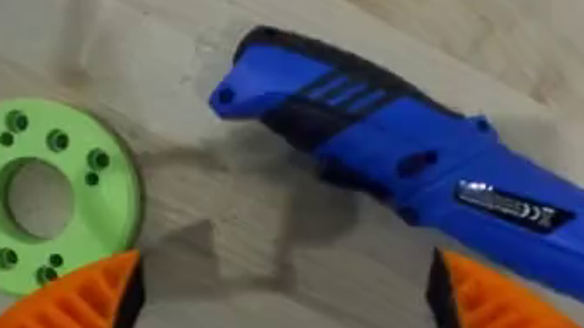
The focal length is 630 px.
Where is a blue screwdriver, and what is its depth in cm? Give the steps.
Pixel: (405, 151)
Endpoints: (431, 226), (483, 118)
Size in the image = √((483 − 431)² + (226 − 118)²) = 120 px
Physical size ≈ 5.0 cm
Depth = focal length × physical size ÷ size in the image = 630 × 5.0 ÷ 120 = 26.2 cm
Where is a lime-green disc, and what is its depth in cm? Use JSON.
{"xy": [19, 132], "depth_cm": 26.7}
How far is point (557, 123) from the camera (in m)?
0.29
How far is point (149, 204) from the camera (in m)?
0.29
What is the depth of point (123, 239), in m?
0.27
